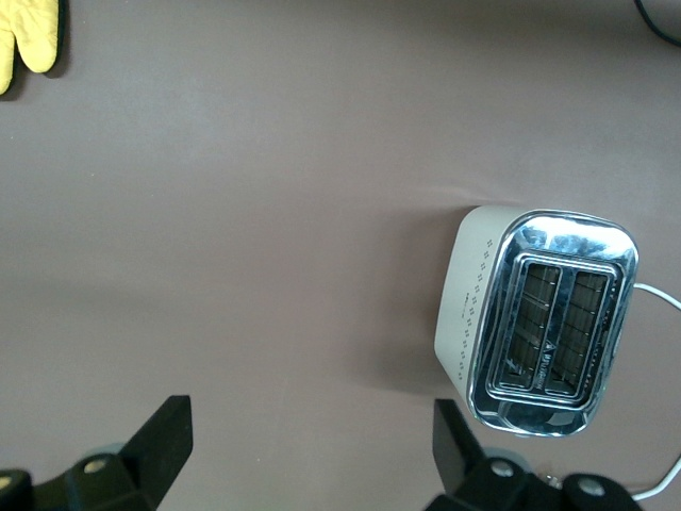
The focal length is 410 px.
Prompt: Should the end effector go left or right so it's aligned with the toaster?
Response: right

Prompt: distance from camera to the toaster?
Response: 0.449 m

